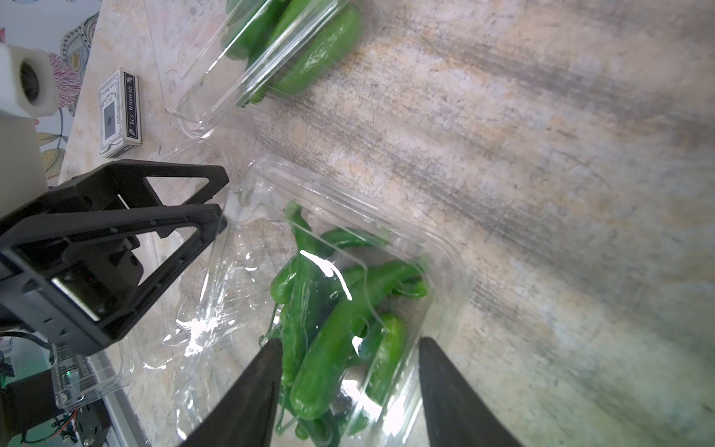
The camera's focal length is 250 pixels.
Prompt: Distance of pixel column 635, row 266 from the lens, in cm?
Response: 11.6

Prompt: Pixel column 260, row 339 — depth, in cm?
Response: 21.6

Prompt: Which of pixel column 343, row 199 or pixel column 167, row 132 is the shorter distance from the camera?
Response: pixel column 343, row 199

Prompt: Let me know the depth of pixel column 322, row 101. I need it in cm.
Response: 19.5

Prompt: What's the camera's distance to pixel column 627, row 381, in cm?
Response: 11.7

